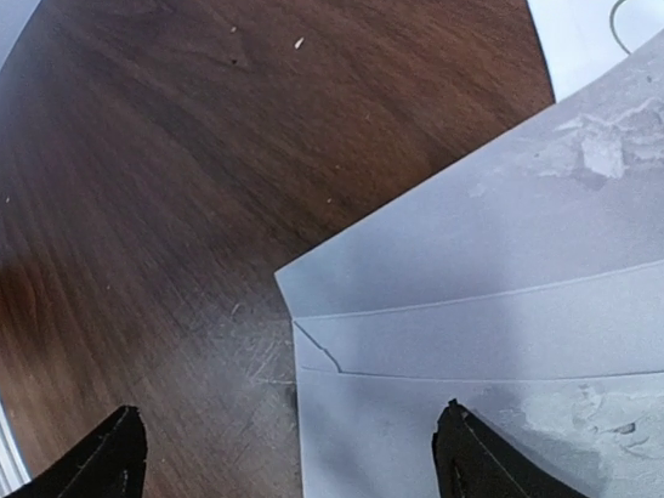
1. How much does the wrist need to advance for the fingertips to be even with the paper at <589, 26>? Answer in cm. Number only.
4.6
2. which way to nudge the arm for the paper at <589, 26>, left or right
right
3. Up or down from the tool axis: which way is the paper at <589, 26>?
up
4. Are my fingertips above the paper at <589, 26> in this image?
no
